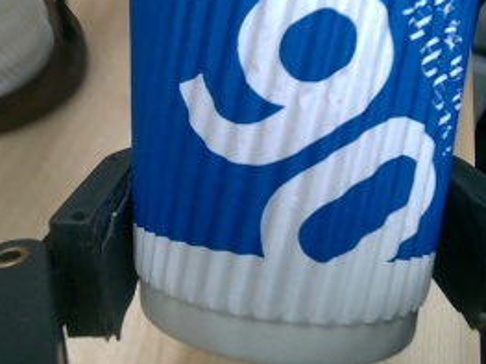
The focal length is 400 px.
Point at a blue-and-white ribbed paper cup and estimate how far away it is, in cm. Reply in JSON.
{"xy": [303, 24], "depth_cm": 5.3}
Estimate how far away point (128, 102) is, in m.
0.225
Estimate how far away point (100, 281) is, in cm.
6.6
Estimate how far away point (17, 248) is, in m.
0.066
